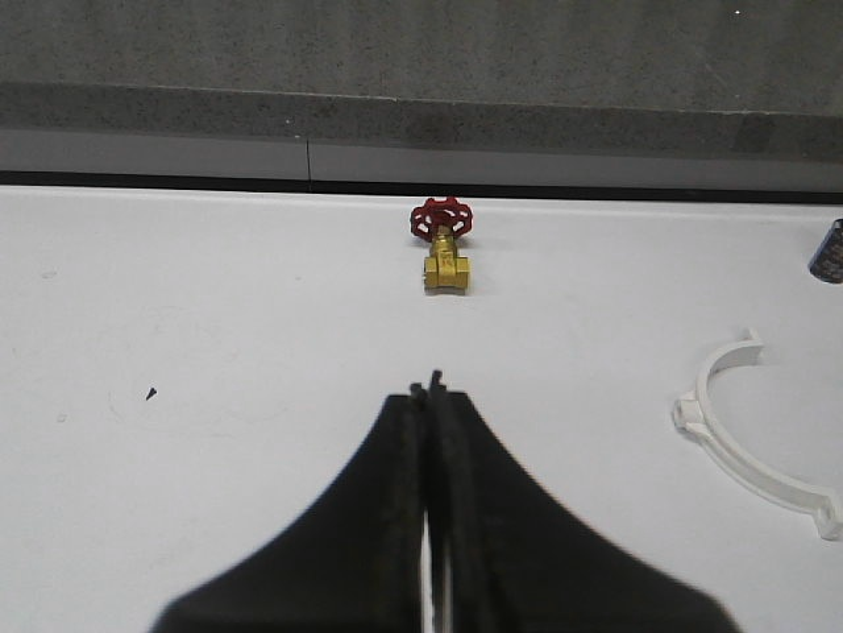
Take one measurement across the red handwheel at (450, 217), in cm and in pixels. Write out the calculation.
Real size ≈ 5.0 cm
Edges: (412, 220), (472, 216)
Apparent size = √((472 - 412)² + (220 - 216)²) = 60 px
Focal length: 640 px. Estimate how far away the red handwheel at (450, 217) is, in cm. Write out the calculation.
Distance from the camera = focal length · real size / apparent size = 640 · 5.0 / 60 = 53.3 cm
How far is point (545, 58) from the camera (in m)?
0.568
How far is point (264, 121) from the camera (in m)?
0.550
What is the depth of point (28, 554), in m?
0.335
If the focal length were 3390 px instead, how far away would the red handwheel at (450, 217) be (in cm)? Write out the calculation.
Distance from the camera = focal length · real size / apparent size = 3390 · 5.0 / 60 = 282.5 cm
